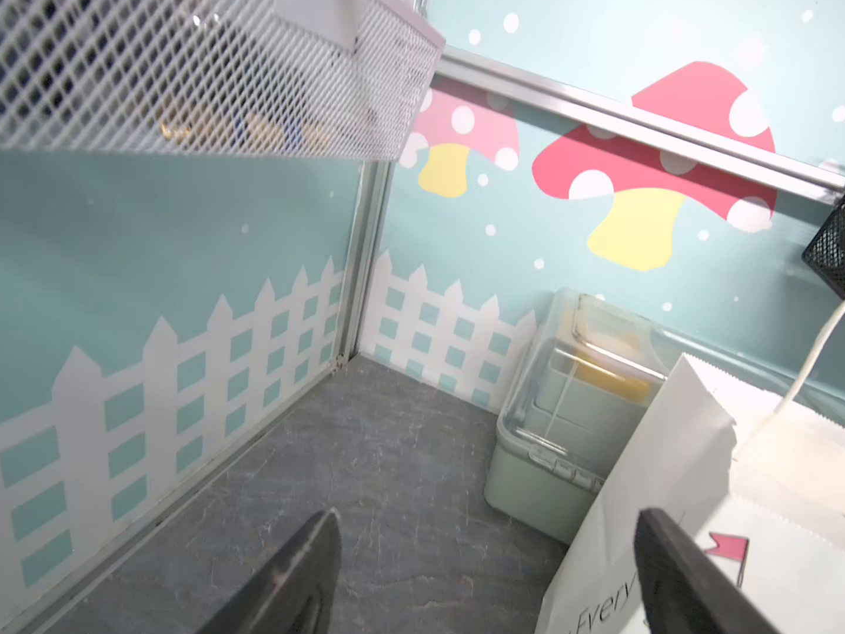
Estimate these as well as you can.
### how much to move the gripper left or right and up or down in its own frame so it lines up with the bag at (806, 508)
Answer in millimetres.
right by 217 mm, then down by 138 mm

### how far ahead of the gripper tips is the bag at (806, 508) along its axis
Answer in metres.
0.117 m

